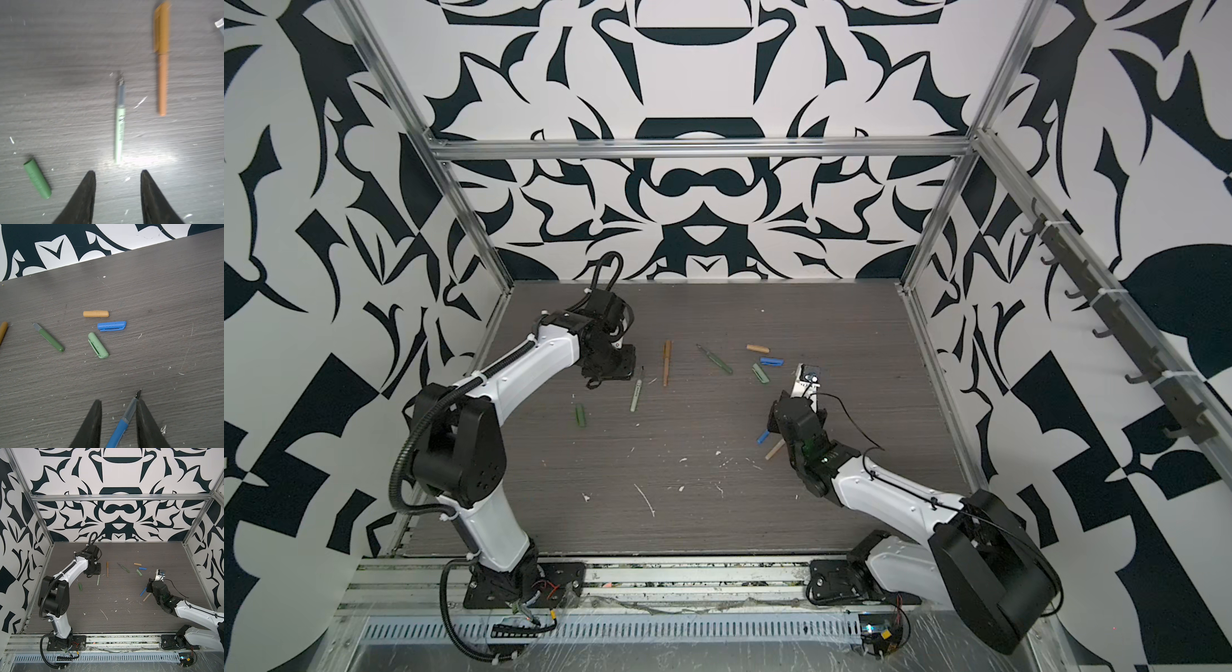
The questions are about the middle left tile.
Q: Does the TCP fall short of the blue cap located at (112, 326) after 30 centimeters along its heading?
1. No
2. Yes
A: 1.
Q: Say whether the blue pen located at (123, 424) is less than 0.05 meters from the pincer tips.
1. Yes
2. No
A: 2.
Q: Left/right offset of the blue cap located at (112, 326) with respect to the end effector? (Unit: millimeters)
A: 13 millimeters to the left
